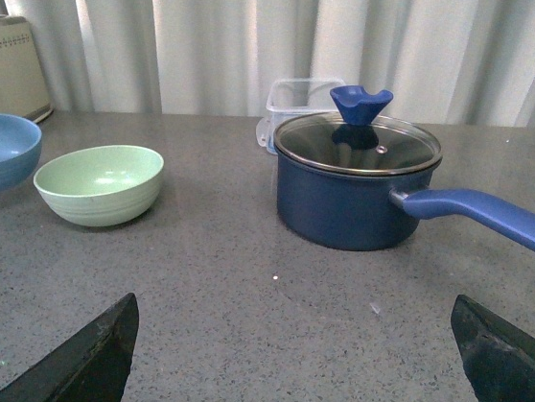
> Width of the bowl at <97, 185> please. Round it.
Maybe 12 cm.
